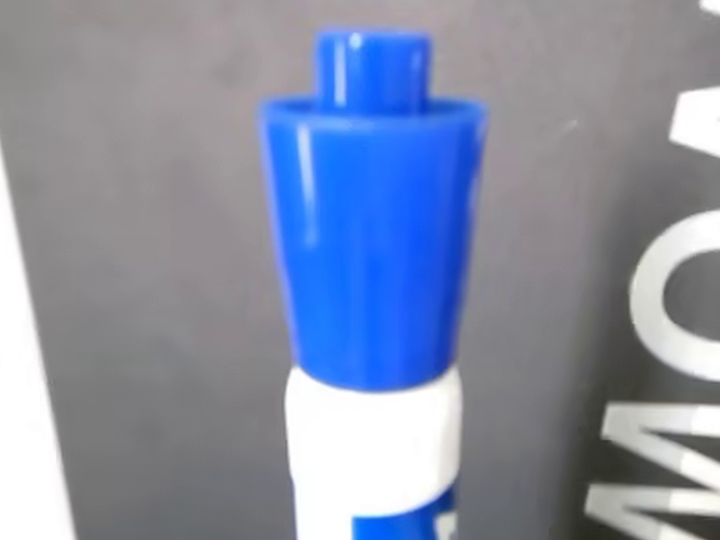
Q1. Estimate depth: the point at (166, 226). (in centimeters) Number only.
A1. 17.9

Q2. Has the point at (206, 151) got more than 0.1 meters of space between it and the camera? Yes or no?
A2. yes

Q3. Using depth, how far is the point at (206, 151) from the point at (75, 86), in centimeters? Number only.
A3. 4.1

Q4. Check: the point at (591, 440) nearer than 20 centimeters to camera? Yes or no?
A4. yes

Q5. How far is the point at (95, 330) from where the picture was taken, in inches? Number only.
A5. 8.0

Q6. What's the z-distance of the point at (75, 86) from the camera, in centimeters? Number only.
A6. 17.6

